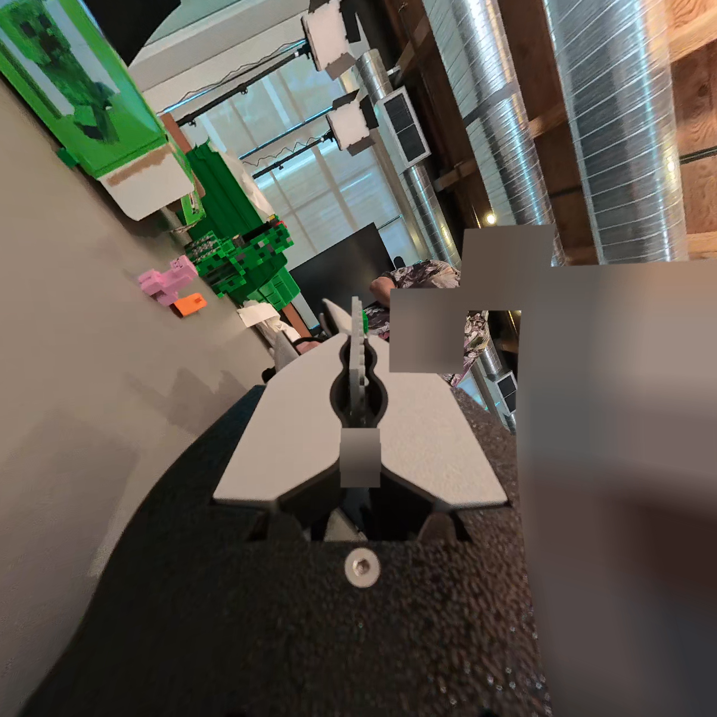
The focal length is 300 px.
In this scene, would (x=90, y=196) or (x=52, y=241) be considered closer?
(x=52, y=241)

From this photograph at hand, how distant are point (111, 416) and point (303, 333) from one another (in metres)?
0.78

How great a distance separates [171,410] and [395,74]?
456.8 centimetres

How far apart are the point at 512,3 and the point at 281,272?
3294 mm

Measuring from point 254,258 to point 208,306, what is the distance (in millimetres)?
121

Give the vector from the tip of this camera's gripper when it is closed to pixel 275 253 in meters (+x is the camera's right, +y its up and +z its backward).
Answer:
(-0.131, 0.157, -0.330)

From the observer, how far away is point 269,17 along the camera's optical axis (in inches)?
125.69

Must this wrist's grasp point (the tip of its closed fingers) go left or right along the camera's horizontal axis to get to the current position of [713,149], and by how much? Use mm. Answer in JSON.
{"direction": "right", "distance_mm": 2202}

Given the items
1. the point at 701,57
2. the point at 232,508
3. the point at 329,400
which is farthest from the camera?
the point at 701,57

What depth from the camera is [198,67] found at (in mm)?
3218

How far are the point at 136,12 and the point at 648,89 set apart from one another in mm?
2296

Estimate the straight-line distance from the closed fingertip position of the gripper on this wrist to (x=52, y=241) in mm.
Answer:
172

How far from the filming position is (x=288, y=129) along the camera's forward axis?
3.68 m

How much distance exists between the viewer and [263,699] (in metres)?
0.04

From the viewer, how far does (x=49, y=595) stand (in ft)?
0.24

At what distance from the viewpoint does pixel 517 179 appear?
7.729 feet

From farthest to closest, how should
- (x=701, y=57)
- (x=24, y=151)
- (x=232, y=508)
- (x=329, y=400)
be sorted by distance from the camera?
(x=701, y=57) > (x=24, y=151) > (x=329, y=400) > (x=232, y=508)

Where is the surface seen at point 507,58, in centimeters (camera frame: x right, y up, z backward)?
(101.3, 203.7, -204.2)

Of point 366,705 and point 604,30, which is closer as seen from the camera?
point 366,705

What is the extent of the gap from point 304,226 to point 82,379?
14.301ft

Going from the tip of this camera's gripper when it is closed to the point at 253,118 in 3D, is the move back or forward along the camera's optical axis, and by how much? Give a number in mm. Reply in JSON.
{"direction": "forward", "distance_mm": 3418}

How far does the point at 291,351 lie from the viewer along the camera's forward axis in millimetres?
196

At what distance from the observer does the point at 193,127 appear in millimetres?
3435

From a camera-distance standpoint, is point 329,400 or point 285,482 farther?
point 329,400

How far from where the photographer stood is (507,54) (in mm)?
2036

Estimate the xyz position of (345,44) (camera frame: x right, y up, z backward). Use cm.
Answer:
(-7.3, 172.1, -165.1)

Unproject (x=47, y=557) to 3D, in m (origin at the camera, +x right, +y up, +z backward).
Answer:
(-0.081, -0.051, -0.078)
